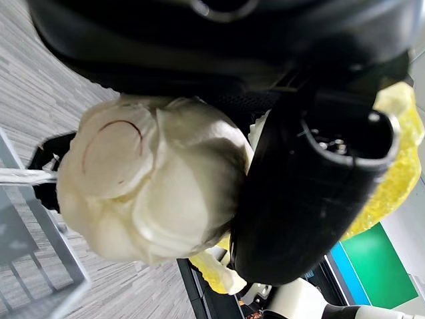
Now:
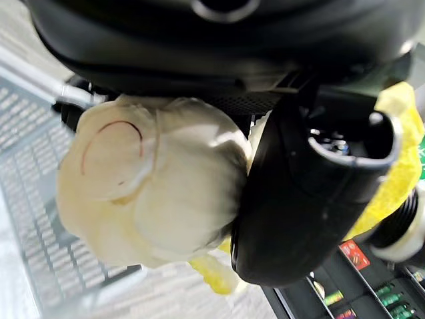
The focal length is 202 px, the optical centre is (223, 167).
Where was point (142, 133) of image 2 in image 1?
moved
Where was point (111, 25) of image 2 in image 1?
on the gripper
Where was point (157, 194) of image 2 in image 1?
moved
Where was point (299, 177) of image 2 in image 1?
on the gripper
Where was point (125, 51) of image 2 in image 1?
on the gripper
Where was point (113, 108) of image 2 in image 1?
moved
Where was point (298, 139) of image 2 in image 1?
on the gripper
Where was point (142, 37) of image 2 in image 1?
on the gripper
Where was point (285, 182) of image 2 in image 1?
on the gripper
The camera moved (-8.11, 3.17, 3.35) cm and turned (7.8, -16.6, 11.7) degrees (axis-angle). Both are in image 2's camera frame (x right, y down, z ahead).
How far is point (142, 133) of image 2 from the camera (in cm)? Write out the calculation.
Match in image 1: it moved, so can't triangulate
Estimated depth ≈ 7.2 cm
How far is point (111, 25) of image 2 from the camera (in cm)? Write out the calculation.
Match in image 1: it moves with the camera, so can't triangulate
Estimated depth ≈ 4.6 cm
